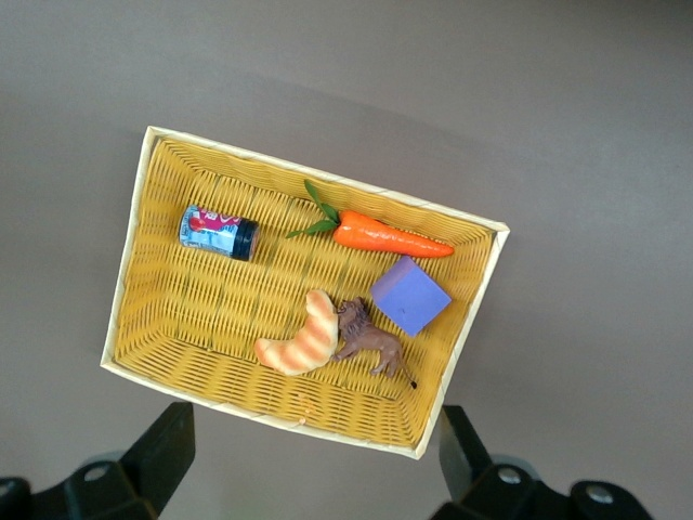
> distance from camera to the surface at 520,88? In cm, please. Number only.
47.7
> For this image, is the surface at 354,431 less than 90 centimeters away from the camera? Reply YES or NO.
YES
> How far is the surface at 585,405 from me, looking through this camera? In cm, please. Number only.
55.0
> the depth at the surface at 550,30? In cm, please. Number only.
46.5
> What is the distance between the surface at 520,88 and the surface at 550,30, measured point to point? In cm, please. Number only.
6.8
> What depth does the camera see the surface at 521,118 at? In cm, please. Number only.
48.3
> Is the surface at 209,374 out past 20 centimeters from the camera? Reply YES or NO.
YES
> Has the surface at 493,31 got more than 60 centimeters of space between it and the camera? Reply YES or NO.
NO
